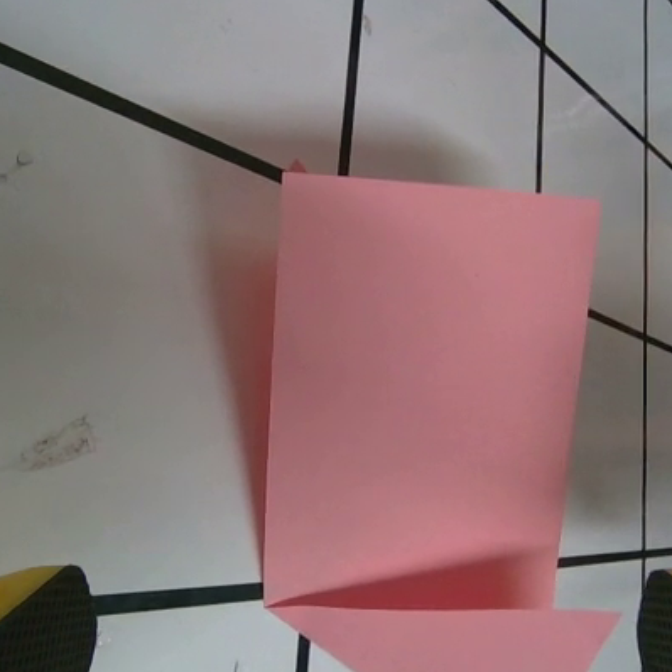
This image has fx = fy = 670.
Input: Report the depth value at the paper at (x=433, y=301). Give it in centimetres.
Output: 15.7
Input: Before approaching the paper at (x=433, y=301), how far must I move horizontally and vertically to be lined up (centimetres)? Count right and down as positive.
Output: [1.6, -1.4]
